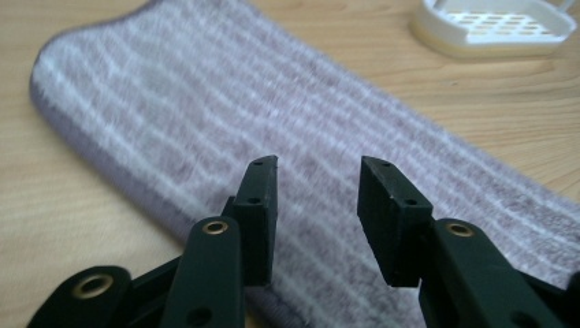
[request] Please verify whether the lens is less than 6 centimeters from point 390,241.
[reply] No
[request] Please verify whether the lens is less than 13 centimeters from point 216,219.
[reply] Yes
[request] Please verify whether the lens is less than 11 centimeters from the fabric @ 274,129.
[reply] No
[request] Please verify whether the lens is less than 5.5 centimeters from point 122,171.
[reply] No
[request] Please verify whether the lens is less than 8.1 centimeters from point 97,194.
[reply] No
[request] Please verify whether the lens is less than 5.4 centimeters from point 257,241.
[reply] No
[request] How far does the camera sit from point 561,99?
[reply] About 24.8 centimeters from the camera.
